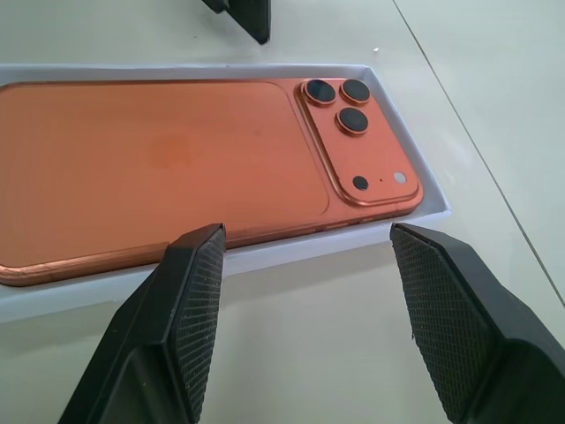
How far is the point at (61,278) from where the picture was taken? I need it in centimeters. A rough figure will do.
About 10 cm.
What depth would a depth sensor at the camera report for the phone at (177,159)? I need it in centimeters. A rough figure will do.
About 13 cm.
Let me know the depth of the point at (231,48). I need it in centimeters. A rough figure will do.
About 21 cm.
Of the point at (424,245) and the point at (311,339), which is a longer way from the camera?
The point at (311,339).
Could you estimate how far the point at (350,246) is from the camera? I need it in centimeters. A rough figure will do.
About 15 cm.
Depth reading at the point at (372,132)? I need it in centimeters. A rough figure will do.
About 17 cm.
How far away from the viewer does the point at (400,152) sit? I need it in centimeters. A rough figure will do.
About 17 cm.
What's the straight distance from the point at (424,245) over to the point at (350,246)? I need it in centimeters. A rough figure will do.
About 7 cm.
